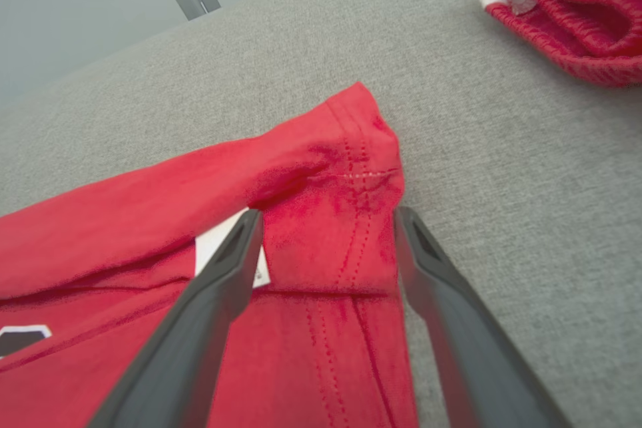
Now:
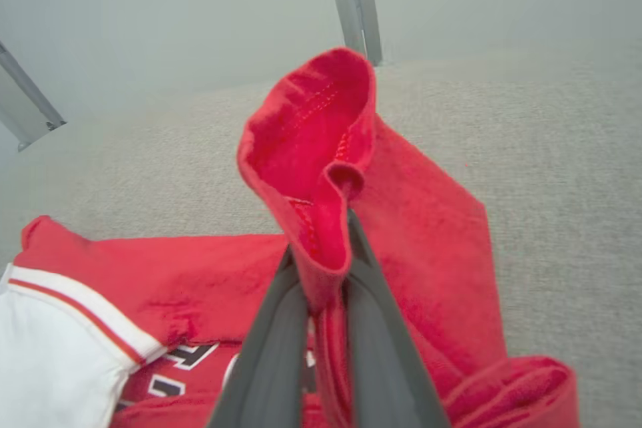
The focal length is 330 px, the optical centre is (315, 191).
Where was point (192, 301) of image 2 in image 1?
out of view
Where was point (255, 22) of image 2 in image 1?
[82, 11]
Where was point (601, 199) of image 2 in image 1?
[341, 66]
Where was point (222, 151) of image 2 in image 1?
[29, 137]
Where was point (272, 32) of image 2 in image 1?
[104, 17]
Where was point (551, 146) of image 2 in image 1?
[310, 37]
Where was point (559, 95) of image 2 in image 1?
out of view
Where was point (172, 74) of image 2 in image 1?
[12, 91]
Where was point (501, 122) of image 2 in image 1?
[275, 31]
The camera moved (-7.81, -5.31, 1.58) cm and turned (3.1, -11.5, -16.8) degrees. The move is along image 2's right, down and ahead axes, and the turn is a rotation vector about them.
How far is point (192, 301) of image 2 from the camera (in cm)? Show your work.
In image 1: out of view, so can't triangulate
Depth ≈ 17.4 cm
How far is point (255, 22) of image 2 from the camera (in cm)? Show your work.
In image 1: (82, 11)
Lens distortion: too large to triangulate
Depth ≈ 69.9 cm
